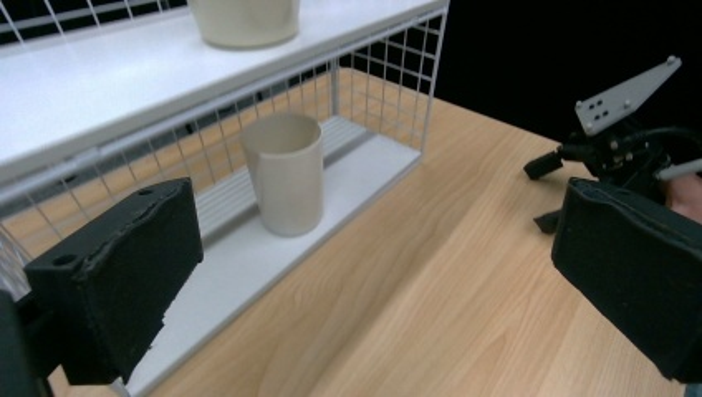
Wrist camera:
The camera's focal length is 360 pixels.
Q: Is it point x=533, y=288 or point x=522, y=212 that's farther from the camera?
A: point x=522, y=212
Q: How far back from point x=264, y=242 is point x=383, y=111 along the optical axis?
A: 22.5 cm
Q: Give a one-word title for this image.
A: Cups
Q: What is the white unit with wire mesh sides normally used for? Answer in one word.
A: Storage
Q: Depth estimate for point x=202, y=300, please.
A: 30.8 cm
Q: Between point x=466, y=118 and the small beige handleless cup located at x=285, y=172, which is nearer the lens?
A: the small beige handleless cup located at x=285, y=172
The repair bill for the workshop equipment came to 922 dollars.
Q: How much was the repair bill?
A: 922 dollars
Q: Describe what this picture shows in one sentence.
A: Two beige cups sit on a white two-level rack on a pale wooden surface, with black gripper fingers in the foreground and another mechanical device at the right.
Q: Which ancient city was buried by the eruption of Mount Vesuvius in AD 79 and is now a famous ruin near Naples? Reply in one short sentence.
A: The city was Pompeii.
